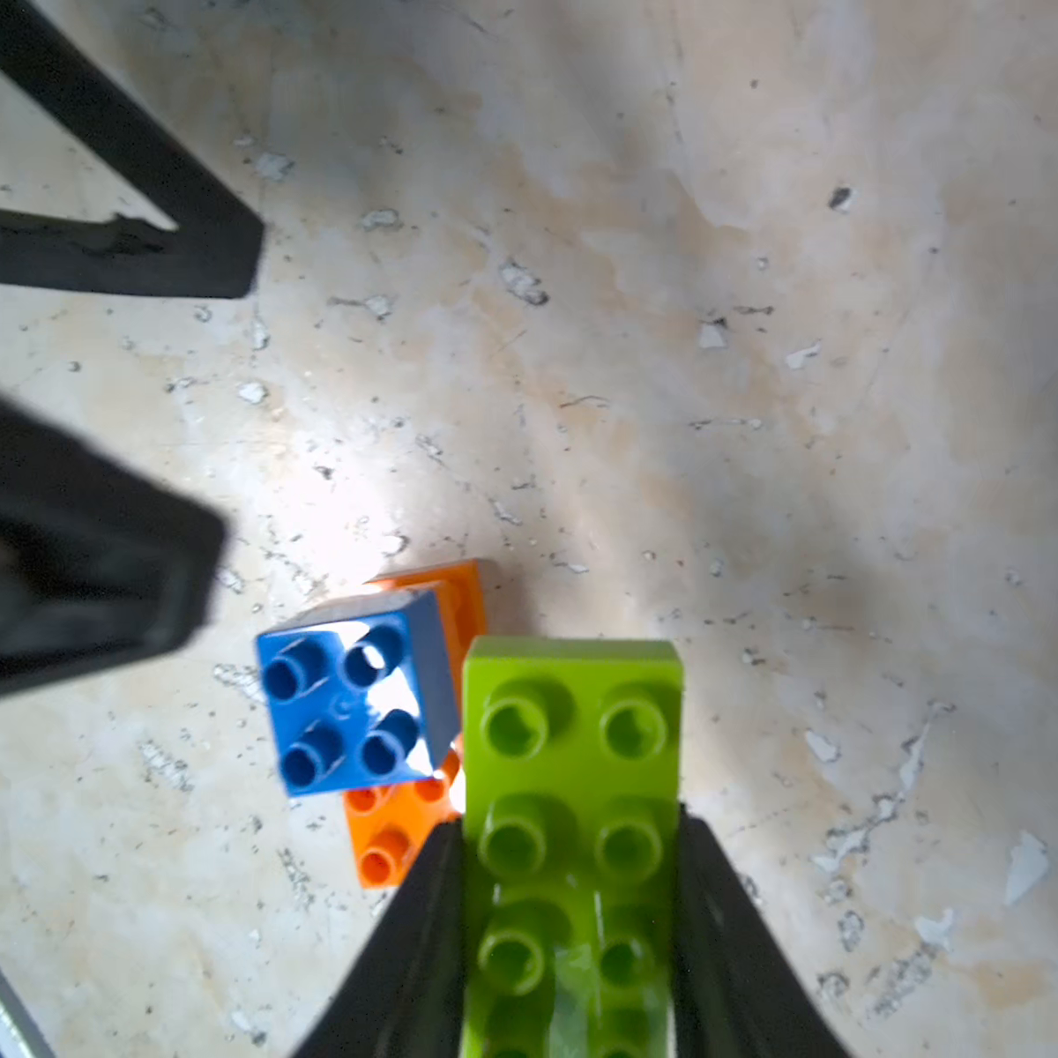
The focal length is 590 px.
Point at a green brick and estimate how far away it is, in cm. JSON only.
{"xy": [575, 707], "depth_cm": 7.8}
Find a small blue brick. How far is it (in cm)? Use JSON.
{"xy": [358, 677], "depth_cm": 11.3}
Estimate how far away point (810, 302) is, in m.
0.155
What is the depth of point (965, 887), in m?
0.164
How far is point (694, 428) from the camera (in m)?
0.161
